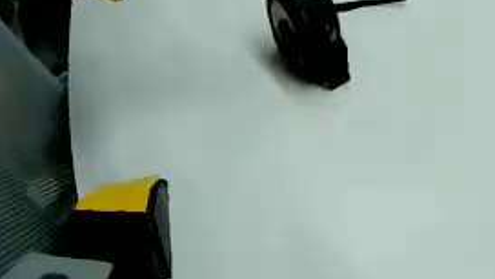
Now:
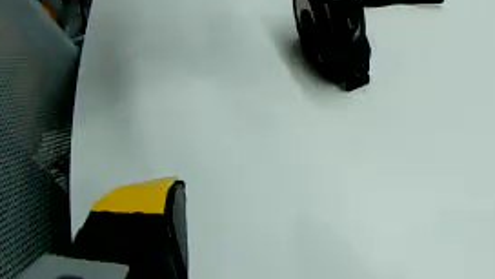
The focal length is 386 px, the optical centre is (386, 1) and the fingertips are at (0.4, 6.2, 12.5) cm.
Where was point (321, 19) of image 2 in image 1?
[299, 25]
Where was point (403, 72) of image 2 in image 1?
[379, 71]
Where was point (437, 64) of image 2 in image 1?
[410, 58]
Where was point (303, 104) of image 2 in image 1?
[285, 111]
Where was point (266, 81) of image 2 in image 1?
[247, 92]
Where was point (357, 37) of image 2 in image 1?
[334, 39]
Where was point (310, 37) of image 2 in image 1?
[289, 44]
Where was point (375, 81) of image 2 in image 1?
[355, 80]
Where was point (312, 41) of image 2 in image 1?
[291, 47]
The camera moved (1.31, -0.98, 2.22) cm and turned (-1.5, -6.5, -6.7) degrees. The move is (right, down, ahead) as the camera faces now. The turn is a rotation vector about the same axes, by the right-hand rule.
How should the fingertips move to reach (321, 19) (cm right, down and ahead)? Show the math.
In image 1: (299, 25)
Lens distortion: too large to triangulate
Depth by eye ≈ 31.5 cm
Right of the camera = (x - centre x) · depth / focal length = (321 - 386) · 31.5 / 386 = -5.3 cm
Down from the camera = (y - centre y) · depth / focal length = (19 - 1) · 31.5 / 386 = 1.5 cm
Offset = (right, down, depth) - fingertips = (-5.3, 1.5, 31.5) - (0.4, 6.2, 12.5) = (-5.7, -4.7, 19.0) cm
Between the fingers? no
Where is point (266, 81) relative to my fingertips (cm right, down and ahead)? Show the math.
In image 1: (247, 92)
Lens distortion: too large to triangulate
Depth by eye ≈ 32.9 cm
Right of the camera ≈ -10.8 cm
Down from the camera ≈ 7.2 cm
Offset = (right, down, depth) - fingertips = (-10.8, 7.2, 32.9) - (0.4, 6.2, 12.5) = (-11.2, 1.0, 20.4) cm
Between the fingers? no
